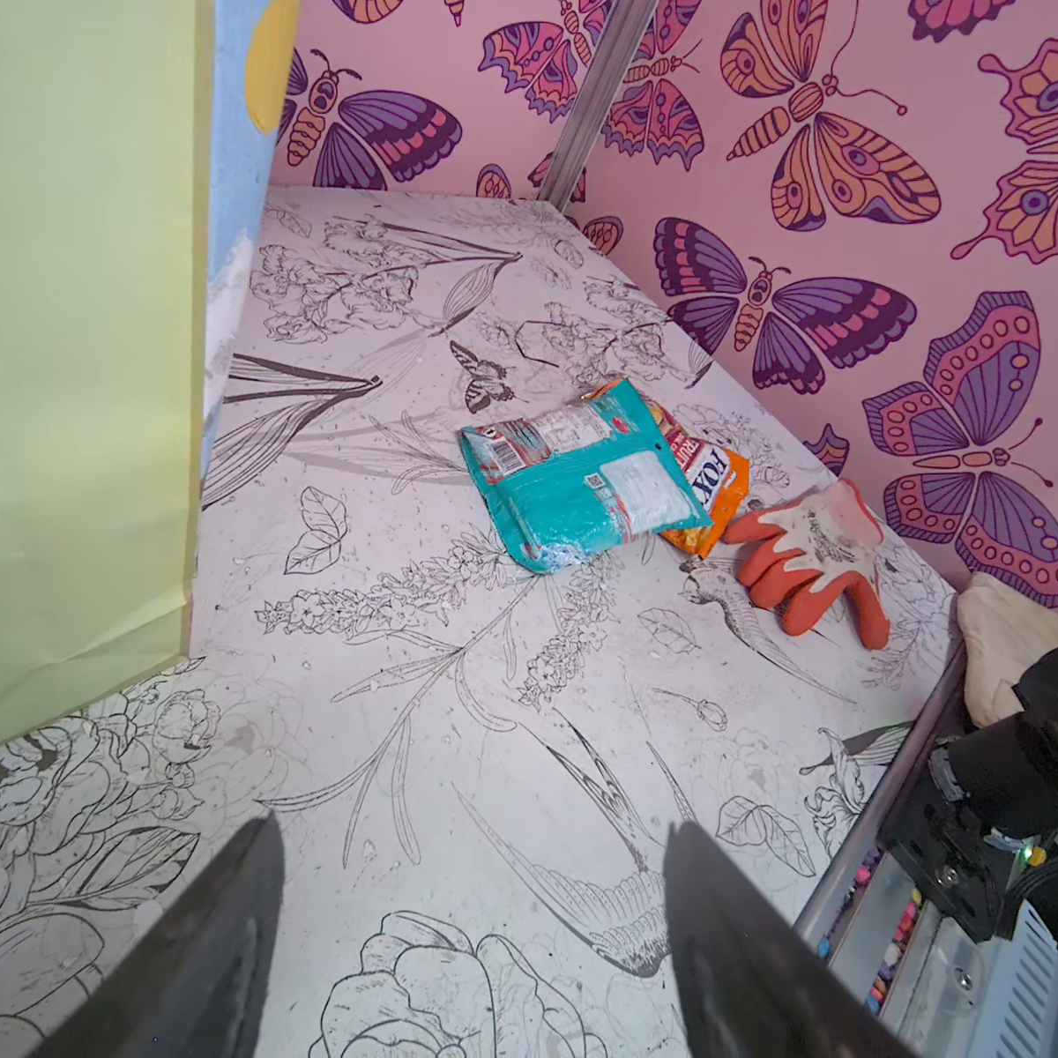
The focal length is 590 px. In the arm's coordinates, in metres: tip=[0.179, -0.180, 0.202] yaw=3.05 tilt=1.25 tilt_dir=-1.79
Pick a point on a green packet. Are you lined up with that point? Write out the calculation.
Green packet: at (577, 475)
Where the gripper would land if lowered straight down: (288, 1015)
Offset right in the image ≈ 0.146 m
Offset up in the image ≈ 0.294 m
Image right, in the arm's axes = (cos(yaw), sin(yaw)) = (cos(3.05), sin(3.05)) = (-0.996, 0.091)
Image up, in the arm's axes = (-sin(yaw), cos(yaw)) = (-0.091, -0.996)
Move = offset right · image right + offset up · image up = 0.146 · (-0.996, 0.091) + 0.294 · (-0.091, -0.996) = (-0.172, -0.280) m
Goal = tip + move = (0.179, -0.180) + (-0.172, -0.280) = (0.007, -0.460) m
Distance to move = √((-0.172)² + (-0.280)²) = 0.329 m
Lined up (within 0.02 m)? 0.329 ≥ 0.02, so no
